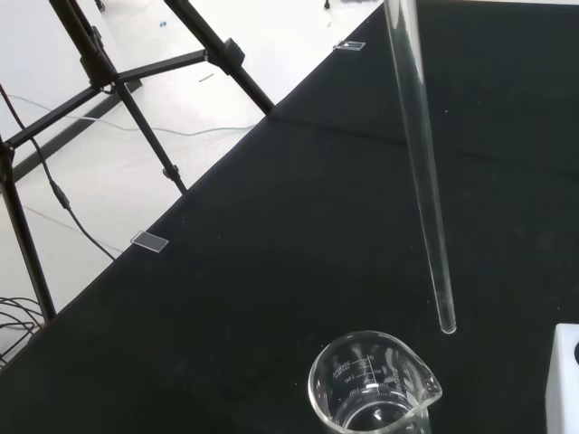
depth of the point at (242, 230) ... 59.2 cm
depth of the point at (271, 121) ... 73.2 cm
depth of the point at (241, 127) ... 215.7 cm
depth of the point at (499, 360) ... 42.0 cm
